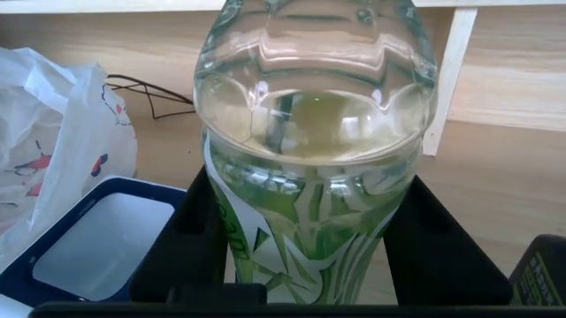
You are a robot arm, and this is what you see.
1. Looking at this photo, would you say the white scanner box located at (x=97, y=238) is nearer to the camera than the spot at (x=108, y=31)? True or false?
true
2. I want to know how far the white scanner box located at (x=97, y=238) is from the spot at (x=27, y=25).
My estimate is 26.2 inches.
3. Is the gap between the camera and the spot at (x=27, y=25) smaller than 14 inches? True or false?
false
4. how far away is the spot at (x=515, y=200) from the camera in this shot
Depth: 11.2 inches.
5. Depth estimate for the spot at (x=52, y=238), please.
It's 7.0 inches away.
